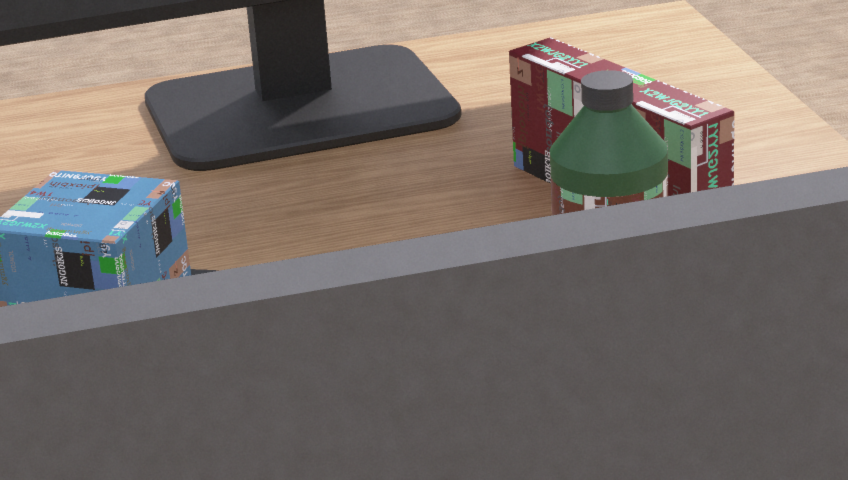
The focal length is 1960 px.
Prompt: Quick one: depth of the monitor at 266,94? In metres, please.
Response: About 1.50 m

Prompt: pixel 575,162 vs pixel 398,97, which is further away
Response: Pixel 398,97

Prompt: Give the depth of pixel 767,49 relative to the camera. In metres, please.
Response: About 3.90 m

Prompt: From the camera's point of view, is pixel 630,128 or pixel 823,323 farther away?
Response: Pixel 630,128

